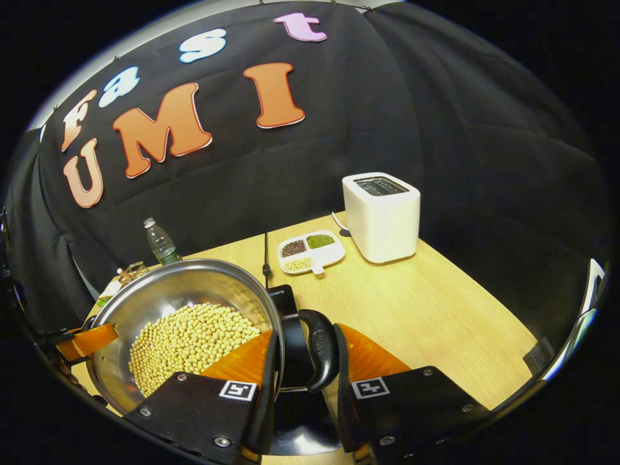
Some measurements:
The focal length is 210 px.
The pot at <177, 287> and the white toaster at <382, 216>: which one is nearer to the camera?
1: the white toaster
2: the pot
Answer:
2: the pot
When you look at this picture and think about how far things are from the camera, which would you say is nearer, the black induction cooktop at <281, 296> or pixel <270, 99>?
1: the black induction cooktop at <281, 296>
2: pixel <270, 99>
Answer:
1: the black induction cooktop at <281, 296>
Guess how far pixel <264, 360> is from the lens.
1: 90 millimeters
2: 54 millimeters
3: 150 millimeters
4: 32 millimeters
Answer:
1: 90 millimeters
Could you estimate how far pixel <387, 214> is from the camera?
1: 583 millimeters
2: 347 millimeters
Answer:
2: 347 millimeters
